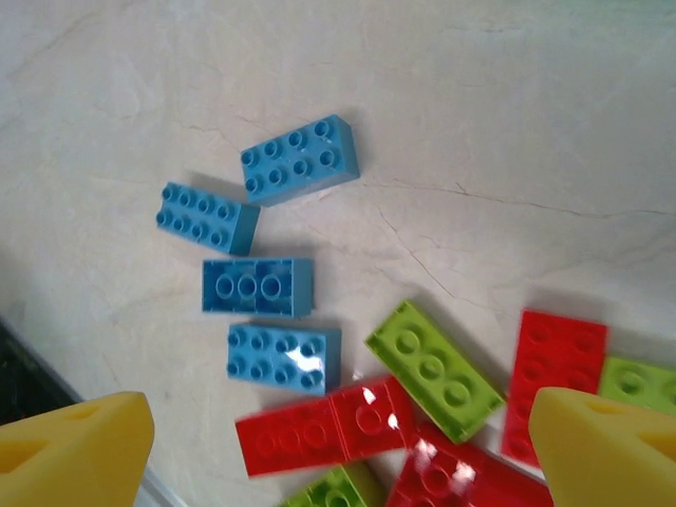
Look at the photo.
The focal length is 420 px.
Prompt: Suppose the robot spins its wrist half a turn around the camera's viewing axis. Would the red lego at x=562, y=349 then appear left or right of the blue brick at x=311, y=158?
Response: Left

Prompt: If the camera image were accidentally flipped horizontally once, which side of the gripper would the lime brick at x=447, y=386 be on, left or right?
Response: Left

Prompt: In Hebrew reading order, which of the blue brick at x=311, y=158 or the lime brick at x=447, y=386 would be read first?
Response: The lime brick

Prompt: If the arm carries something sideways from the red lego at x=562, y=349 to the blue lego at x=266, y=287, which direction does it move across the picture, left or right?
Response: Left

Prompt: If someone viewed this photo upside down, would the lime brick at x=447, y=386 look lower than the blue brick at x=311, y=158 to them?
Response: No

